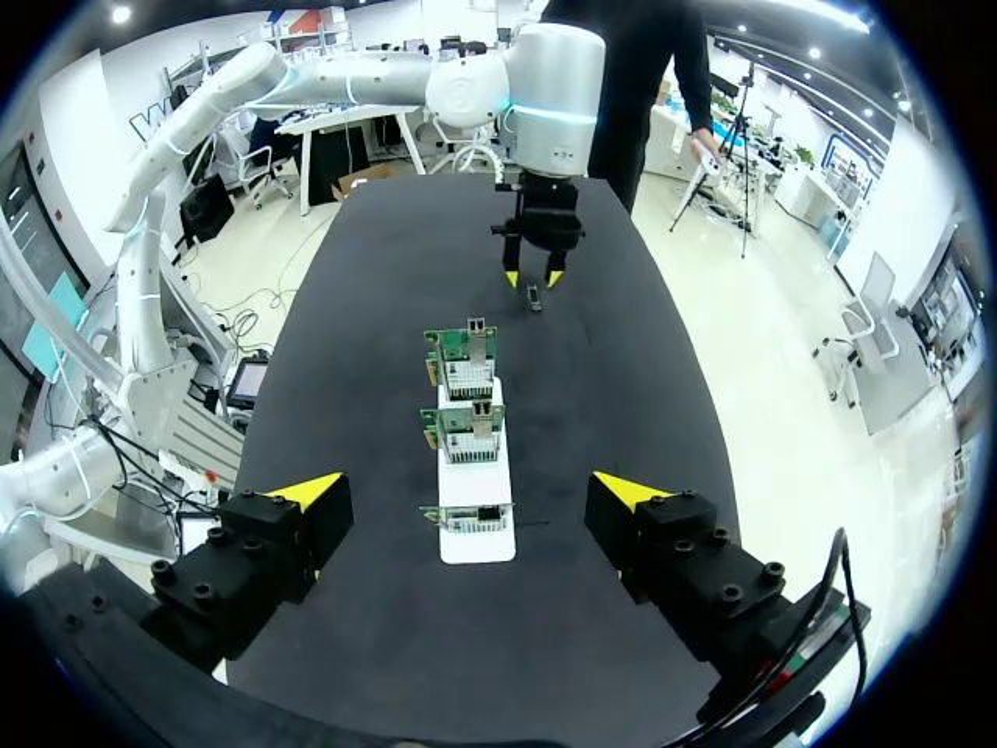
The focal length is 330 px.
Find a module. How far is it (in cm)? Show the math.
Pixel: (461, 354)
Edges: (426, 359), (494, 359)
Size in pixels = 494 − 426 = 68 px
True size ≈ 6.7 cm
Distance from the camera = focal length × true size / size in pixels = 330 × 6.7 / 68 = 32.5 cm
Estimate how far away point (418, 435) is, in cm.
38.9
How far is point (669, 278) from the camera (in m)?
1.668
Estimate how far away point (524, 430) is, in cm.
38.9
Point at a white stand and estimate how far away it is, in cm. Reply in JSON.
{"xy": [472, 483], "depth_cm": 35.3}
